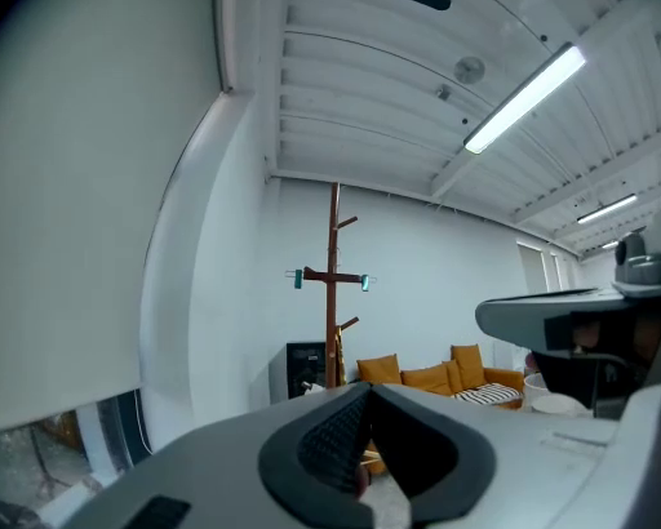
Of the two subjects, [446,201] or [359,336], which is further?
[446,201]

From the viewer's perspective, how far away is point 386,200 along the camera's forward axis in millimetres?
2351

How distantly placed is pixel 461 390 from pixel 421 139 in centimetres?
264.4

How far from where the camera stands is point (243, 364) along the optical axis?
4.365ft

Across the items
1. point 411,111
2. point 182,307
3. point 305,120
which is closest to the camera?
point 182,307

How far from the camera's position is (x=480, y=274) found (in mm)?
2213

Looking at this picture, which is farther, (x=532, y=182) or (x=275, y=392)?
(x=532, y=182)

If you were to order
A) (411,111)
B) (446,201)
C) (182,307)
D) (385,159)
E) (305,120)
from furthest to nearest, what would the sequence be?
(446,201), (385,159), (305,120), (411,111), (182,307)

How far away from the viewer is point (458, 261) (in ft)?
7.27

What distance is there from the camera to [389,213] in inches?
90.17

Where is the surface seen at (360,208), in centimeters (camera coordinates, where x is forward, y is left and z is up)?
(225.5, -34.3, 66.4)

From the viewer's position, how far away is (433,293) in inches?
79.20

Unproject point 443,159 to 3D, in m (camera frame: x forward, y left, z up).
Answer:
(1.902, -1.238, 1.251)

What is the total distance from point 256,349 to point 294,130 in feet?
6.83

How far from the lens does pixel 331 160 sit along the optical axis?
2.15 metres

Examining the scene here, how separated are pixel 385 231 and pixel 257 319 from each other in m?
1.64

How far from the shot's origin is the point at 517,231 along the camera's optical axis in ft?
8.81

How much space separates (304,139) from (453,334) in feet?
8.87

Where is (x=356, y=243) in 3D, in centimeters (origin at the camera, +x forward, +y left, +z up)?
(209.5, -28.1, 23.3)

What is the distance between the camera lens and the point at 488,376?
1.51 metres

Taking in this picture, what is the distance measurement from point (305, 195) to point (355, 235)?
0.73 meters

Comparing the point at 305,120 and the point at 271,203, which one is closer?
the point at 305,120

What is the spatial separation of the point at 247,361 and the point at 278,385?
35.5 cm
